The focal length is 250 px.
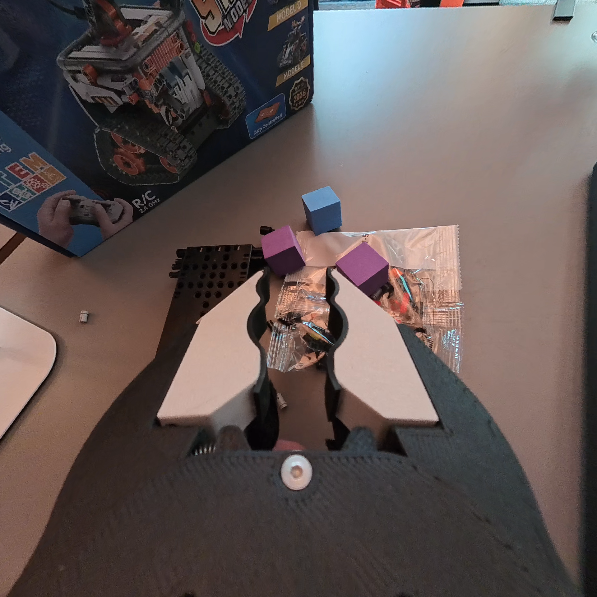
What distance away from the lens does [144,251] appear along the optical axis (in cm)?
24.3

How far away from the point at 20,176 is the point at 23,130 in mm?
33

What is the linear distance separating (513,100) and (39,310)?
503 millimetres

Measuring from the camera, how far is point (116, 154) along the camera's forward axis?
209mm

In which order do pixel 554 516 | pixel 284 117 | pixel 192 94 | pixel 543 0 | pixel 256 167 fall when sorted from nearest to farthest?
pixel 554 516
pixel 192 94
pixel 256 167
pixel 284 117
pixel 543 0

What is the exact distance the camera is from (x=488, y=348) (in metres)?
0.163

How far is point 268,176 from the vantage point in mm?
261

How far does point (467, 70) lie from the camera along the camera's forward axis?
0.283m

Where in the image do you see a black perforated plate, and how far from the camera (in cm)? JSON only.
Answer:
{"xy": [210, 274], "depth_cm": 19.2}

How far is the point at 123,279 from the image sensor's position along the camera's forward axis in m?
0.233

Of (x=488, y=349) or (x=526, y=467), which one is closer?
(x=526, y=467)

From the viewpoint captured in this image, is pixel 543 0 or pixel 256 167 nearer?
pixel 256 167

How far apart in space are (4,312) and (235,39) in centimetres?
31.6

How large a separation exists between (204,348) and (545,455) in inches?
7.41

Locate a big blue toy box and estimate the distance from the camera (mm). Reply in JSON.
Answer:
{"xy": [145, 97], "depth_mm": 195}

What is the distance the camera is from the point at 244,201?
25.1 cm

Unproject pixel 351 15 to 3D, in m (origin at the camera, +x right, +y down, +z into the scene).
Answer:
(0.080, -0.426, 0.377)

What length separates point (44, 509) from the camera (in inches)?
6.38

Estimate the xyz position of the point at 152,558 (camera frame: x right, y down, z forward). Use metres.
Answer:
(-0.023, 0.041, 0.039)
